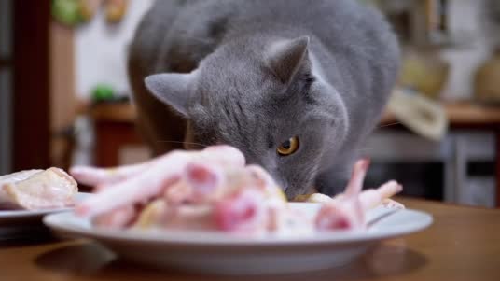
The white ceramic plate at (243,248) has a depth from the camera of 24.0 inches.
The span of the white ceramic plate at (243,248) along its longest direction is 9.6 inches.
